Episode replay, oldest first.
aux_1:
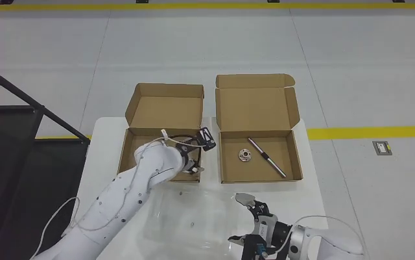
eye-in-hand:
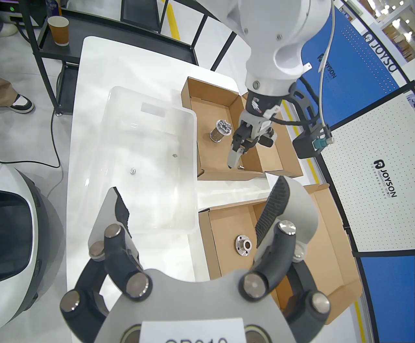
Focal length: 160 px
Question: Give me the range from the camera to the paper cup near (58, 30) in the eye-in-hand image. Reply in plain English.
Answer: About 0.574m.

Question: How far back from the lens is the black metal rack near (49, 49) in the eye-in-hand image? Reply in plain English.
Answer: Looks like 0.602m.

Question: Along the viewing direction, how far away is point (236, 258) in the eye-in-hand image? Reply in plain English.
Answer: 0.406m or so.

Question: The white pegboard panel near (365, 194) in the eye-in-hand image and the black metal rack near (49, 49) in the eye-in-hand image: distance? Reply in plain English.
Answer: Approximately 2.823m.

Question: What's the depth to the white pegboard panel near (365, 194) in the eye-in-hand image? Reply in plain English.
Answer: Depth: 1.642m.

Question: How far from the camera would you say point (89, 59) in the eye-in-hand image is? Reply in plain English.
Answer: I'd say 0.413m.

